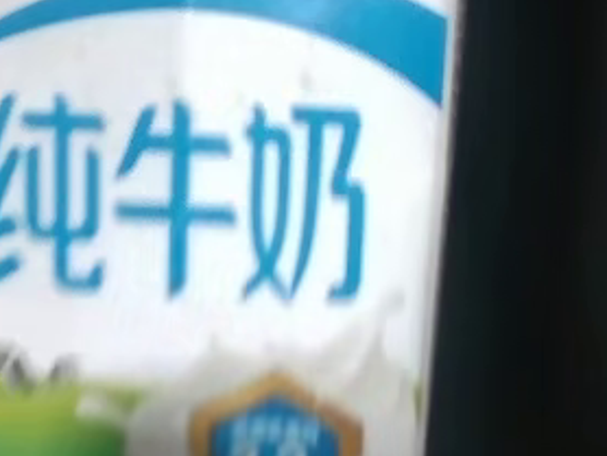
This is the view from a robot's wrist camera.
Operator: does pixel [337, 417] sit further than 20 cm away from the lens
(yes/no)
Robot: No.
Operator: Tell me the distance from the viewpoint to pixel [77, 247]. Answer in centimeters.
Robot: 15.4 cm.
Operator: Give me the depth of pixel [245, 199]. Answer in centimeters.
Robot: 15.3 cm.
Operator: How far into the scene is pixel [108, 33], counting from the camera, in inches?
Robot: 5.8 in.
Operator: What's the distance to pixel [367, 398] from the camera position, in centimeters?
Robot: 15.9 cm.
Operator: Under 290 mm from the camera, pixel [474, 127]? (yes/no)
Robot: Yes.
